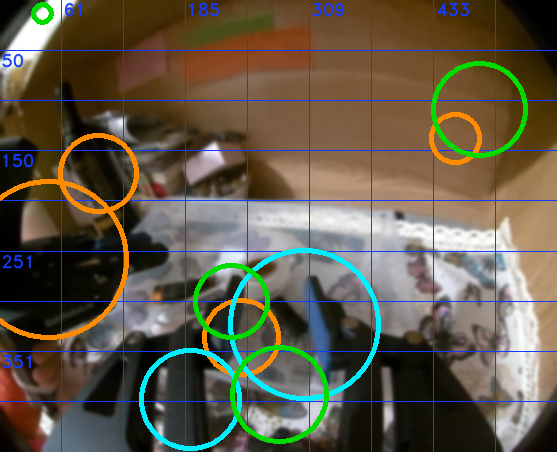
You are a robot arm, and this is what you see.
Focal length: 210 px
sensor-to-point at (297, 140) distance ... 29.7 cm
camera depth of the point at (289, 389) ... 13.9 cm
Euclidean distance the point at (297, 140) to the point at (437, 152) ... 21.5 cm
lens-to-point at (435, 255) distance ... 21.8 cm
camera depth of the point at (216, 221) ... 29.8 cm
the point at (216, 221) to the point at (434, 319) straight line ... 29.9 cm
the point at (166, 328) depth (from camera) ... 17.0 cm
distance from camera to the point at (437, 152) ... 23.0 cm
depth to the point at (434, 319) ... 16.0 cm
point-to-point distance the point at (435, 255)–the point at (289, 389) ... 23.2 cm
